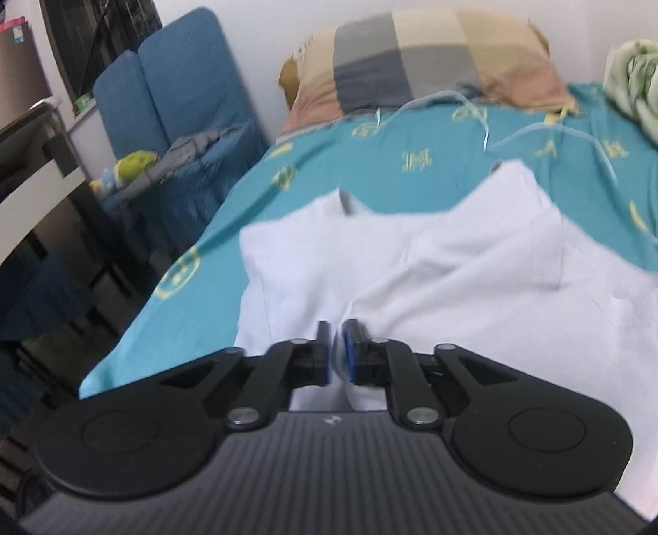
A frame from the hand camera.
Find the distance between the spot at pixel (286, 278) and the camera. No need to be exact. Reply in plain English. About 0.19 meters.
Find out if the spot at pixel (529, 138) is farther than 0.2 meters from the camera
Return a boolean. True
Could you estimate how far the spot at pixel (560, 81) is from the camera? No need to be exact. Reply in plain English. Looks like 0.49 meters.
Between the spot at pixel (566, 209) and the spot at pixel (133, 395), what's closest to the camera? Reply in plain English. The spot at pixel (133, 395) is the nearer one.
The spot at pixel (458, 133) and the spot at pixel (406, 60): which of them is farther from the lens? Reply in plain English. I'd go with the spot at pixel (406, 60).
